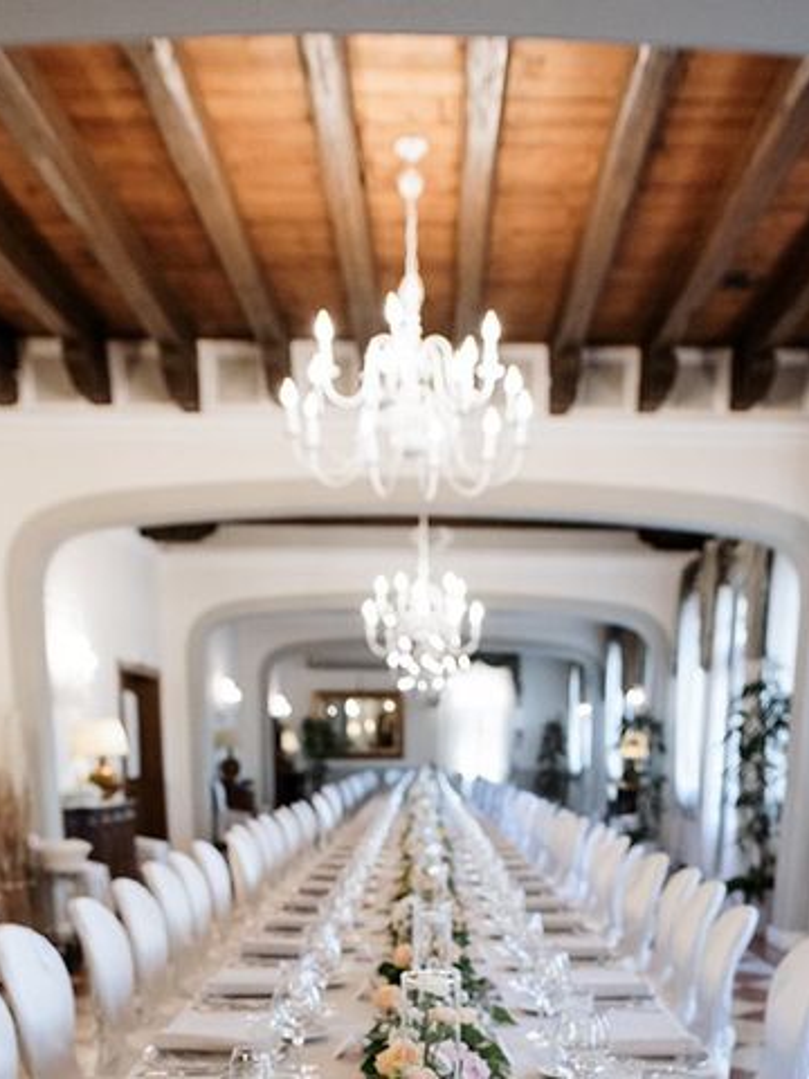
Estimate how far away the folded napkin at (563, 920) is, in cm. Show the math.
Opposite edges: (541, 922), (584, 920)
Actual size ≈ 16.9 cm
Size in the image = sqrt((584 - 541)^2 + (922 - 920)^2) = 43 px
Focal length ≈ 970 px
Depth = focal length * actual size / size in the image = 970 * 16.9 / 43 = 381.2 cm
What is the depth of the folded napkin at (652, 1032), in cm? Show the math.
Opposite edges: (607, 1043), (699, 1041)
Actual size ≈ 22.7 cm
Size in the image = sqrt((699 - 607)^2 + (1043 - 1041)^2) = 92 px
Depth = focal length * actual size / size in the image = 970 * 22.7 / 92 = 239.3 cm
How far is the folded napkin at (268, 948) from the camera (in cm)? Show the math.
Opposite edges: (240, 945), (303, 949)
Actual size ≈ 21.2 cm
Size in the image = sqrt((303 - 240)^2 + (949 - 945)^2) = 63 px
Depth = focal length * actual size / size in the image = 970 * 21.2 / 63 = 326.4 cm
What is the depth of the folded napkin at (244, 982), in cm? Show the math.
Opposite edges: (206, 983), (283, 982)
Actual size ≈ 22.3 cm
Size in the image = sqrt((283 - 206)^2 + (983 - 982)^2) = 77 px
Depth = focal length * actual size / size in the image = 970 * 22.3 / 77 = 280.9 cm
